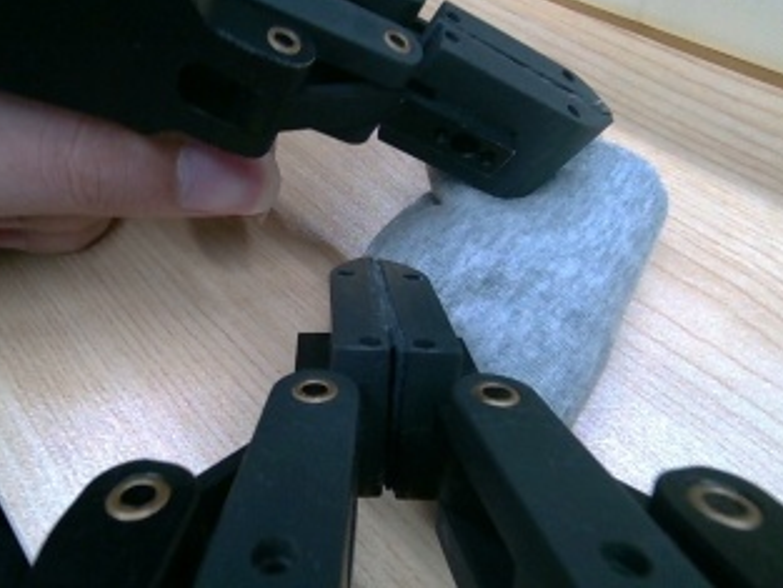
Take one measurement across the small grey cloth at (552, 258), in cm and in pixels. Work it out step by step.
Real span ≈ 4.4 cm
Opposite edges: (434, 188), (627, 303)
Apparent span = √((627 − 434)² + (303 − 188)²) = 225 px
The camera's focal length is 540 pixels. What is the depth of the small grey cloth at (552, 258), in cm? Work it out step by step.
Depth = focal length × real span / apparent span = 540 × 4.4 / 225 = 10.6 cm
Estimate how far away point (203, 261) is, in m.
0.146
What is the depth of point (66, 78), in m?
0.080
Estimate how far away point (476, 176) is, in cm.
10.7
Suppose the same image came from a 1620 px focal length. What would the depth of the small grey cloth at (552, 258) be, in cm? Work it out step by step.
Depth = focal length × real span / apparent span = 1620 × 4.4 / 225 = 31.7 cm
